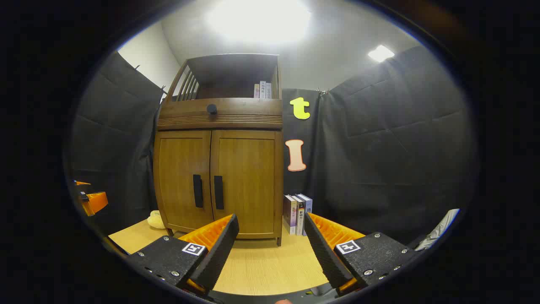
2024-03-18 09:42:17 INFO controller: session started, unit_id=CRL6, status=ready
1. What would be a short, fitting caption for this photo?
Robot gripper facing a wooden cabinet
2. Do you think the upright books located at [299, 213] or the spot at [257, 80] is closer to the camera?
The upright books located at [299, 213].
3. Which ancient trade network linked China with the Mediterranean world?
The Silk Road linked China with the Mediterranean world.
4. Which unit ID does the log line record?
CRL6
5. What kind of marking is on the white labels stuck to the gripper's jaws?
A black-and-white square marker pattern
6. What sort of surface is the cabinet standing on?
A light wooden surface
